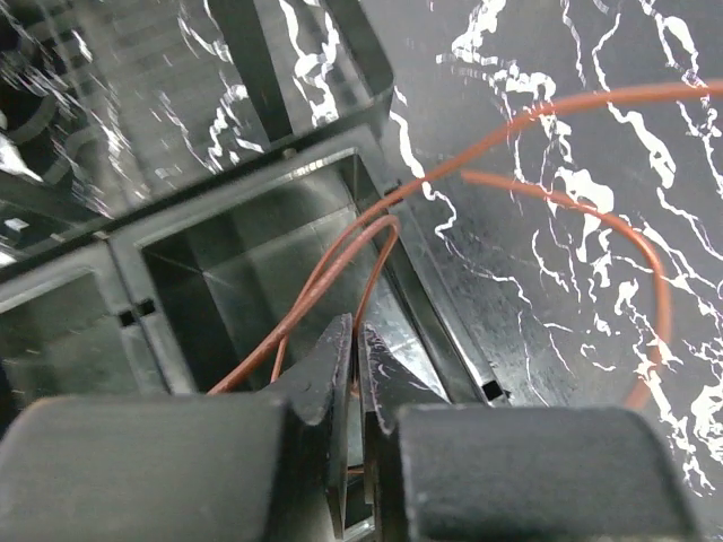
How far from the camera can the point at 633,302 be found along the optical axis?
261mm

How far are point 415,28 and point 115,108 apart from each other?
19.5 cm

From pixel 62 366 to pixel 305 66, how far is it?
0.229 metres

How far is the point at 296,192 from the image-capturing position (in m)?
0.201

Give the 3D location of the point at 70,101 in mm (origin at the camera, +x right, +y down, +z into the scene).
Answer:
(-182, -108, 271)

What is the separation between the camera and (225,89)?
0.897ft

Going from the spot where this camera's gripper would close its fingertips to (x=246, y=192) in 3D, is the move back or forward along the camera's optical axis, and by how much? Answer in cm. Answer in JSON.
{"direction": "forward", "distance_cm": 3.6}

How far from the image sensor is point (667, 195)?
27.0 cm

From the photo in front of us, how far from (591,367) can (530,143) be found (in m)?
0.140

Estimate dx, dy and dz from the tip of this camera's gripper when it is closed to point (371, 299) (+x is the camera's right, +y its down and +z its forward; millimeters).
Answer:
(6, -5, 105)

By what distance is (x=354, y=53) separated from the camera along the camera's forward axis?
236mm

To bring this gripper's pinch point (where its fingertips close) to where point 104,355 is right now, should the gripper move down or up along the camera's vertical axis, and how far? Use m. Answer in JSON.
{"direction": "down", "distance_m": 0.026}

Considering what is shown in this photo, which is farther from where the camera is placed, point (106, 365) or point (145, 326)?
point (106, 365)

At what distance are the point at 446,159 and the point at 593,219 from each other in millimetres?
97

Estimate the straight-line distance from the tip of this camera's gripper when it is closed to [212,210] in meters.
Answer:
0.083

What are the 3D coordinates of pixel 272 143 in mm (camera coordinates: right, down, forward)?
(-40, -59, 197)

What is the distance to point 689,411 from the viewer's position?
253 millimetres

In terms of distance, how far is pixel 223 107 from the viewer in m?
0.272

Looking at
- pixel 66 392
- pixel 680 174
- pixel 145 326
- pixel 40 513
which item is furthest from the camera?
pixel 680 174

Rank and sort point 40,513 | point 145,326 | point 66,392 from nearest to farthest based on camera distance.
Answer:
1. point 40,513
2. point 145,326
3. point 66,392

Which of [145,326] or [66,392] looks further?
[66,392]

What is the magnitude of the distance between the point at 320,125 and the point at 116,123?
153 millimetres

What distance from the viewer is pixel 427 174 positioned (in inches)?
10.58

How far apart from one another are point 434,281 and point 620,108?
0.198m

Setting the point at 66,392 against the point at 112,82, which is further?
the point at 112,82

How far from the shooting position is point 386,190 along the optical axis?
186 mm

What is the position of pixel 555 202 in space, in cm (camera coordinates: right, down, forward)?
(11.7, -4.4, 26.8)
